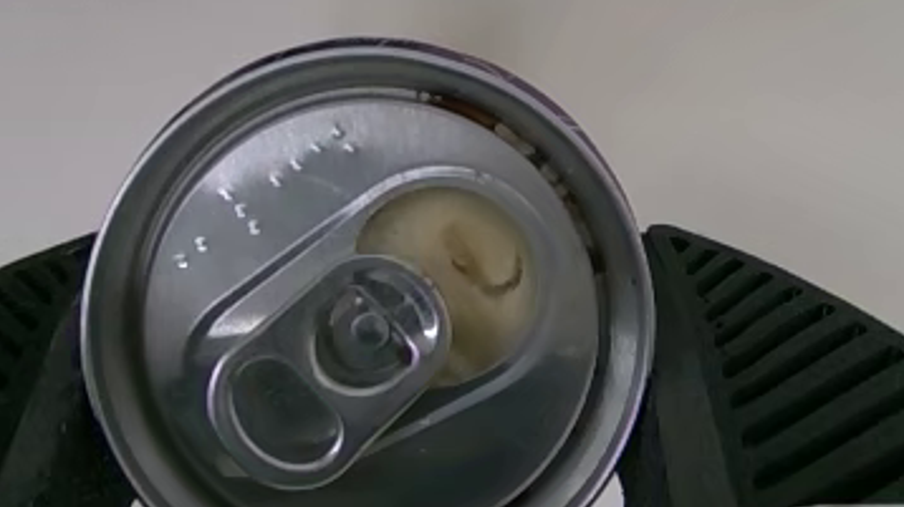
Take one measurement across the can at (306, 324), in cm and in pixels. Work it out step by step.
True size ≈ 5.4 cm
Endpoints: (82, 324), (652, 324)
Size in pixels = 652 − 82 = 570 px
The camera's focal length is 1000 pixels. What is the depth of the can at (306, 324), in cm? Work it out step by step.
Distance = focal length × true size ÷ size in pixels = 1000 × 5.4 ÷ 570 = 9.5 cm
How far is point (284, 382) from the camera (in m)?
0.093
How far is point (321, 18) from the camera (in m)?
0.319
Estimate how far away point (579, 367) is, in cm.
9.5
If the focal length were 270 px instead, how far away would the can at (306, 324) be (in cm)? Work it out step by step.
Distance = focal length × true size ÷ size in pixels = 270 × 5.4 ÷ 570 = 2.6 cm
